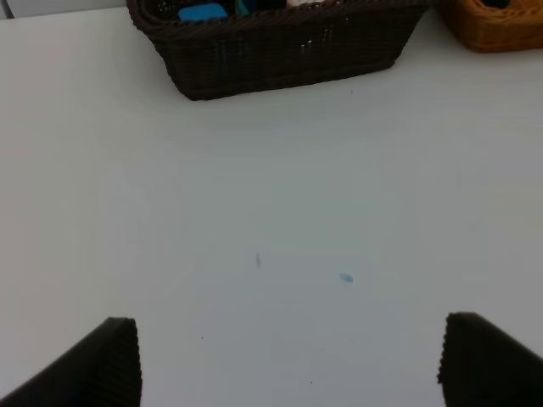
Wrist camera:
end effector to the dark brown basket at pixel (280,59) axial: 42.7 centimetres
